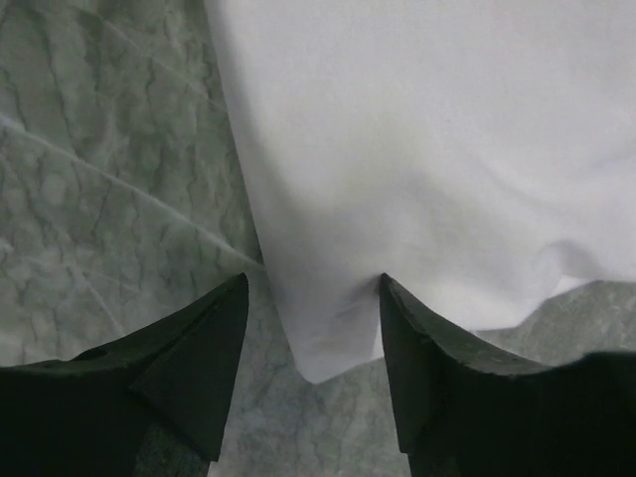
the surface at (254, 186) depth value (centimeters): 14
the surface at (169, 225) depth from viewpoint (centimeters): 14
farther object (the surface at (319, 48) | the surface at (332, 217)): surface at (332, 217)
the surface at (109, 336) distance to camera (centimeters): 15
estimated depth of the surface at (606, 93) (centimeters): 14
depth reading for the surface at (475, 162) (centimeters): 14
